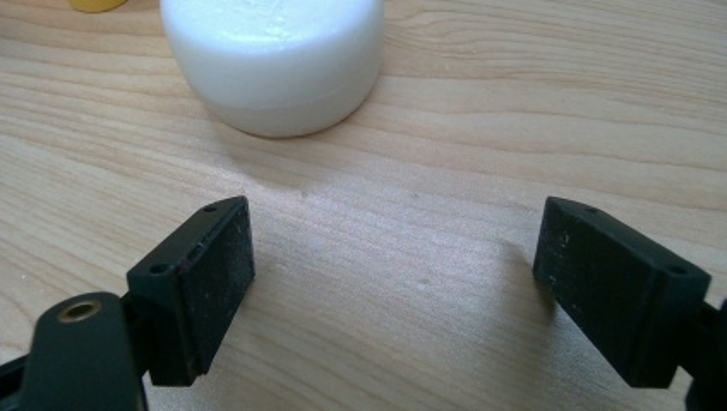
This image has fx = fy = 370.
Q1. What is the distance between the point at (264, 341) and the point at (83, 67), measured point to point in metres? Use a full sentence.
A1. The straight-line distance between the point at (264, 341) and the point at (83, 67) is 0.127 metres.

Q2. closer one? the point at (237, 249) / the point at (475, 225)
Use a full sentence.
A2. Of the point at (237, 249) and the point at (475, 225), the shallower in depth is the point at (237, 249).

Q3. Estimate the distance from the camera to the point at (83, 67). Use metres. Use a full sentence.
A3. From the viewpoint of this photo, the point at (83, 67) is 0.140 metres away.

